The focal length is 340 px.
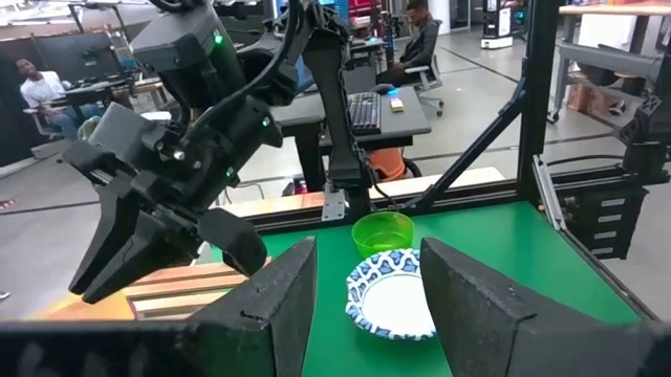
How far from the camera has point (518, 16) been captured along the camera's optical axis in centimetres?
529.6

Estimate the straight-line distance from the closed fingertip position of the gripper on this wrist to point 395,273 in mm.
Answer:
486

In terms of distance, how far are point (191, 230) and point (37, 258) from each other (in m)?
3.14

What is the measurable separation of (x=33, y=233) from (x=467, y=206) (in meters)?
3.64

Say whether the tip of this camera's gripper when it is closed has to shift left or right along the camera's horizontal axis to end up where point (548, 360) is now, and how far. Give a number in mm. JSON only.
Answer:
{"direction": "right", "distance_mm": 22}

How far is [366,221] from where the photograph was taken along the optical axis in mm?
659

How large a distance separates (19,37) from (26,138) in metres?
1.11

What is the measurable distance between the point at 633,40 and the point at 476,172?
7.396 feet

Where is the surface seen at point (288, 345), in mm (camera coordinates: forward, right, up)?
(72, -11, -33)

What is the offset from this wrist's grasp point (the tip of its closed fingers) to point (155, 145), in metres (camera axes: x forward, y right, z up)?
(0.120, -0.135, 0.051)

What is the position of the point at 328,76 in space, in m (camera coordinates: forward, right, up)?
(0.580, -0.017, 0.197)

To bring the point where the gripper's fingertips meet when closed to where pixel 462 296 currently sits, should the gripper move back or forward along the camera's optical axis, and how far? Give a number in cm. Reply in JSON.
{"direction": "back", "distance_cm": 3.2}

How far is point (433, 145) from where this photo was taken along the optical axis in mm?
3017

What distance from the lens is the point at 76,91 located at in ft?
11.94

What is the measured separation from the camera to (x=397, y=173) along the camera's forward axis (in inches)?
79.78

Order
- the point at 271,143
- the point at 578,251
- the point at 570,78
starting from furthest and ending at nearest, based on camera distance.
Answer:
the point at 570,78, the point at 578,251, the point at 271,143

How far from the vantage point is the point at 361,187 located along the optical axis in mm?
727

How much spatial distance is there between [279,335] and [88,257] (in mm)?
256

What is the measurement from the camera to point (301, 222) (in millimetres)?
762

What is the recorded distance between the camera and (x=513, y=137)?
2.82 m

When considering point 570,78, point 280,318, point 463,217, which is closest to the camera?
point 280,318

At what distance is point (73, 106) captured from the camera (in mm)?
3644

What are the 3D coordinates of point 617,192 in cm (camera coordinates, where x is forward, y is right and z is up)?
(69.1, 57.4, -0.1)

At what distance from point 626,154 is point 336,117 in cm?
60.5

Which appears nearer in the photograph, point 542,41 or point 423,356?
point 423,356
